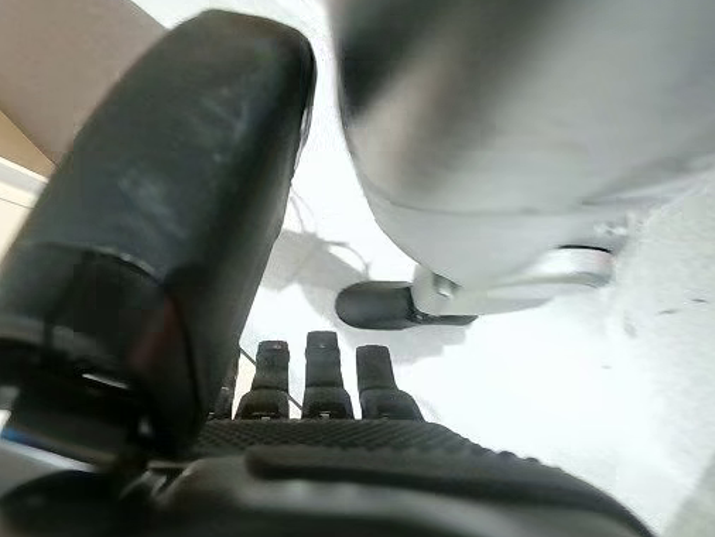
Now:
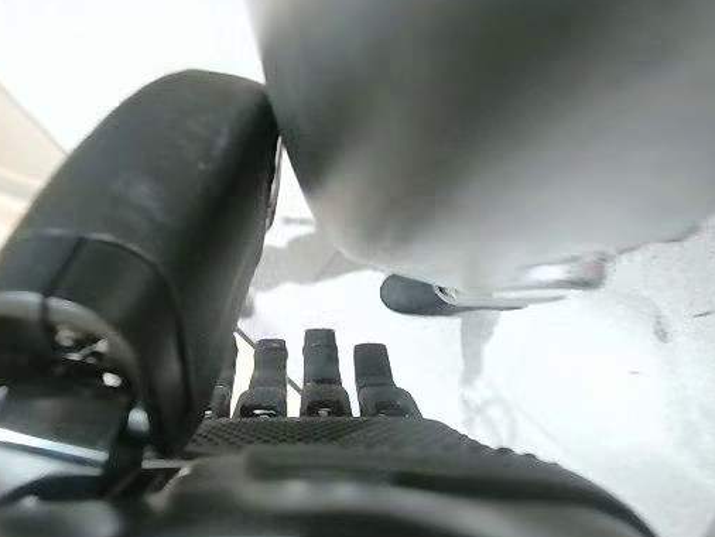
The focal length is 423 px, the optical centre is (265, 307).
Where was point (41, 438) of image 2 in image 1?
moved
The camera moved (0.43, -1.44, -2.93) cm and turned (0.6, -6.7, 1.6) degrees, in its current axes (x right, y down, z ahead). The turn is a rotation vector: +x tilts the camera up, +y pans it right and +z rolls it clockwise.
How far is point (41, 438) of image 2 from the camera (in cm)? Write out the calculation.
In image 1: it moved, so can't triangulate
Depth ≈ 5.0 cm
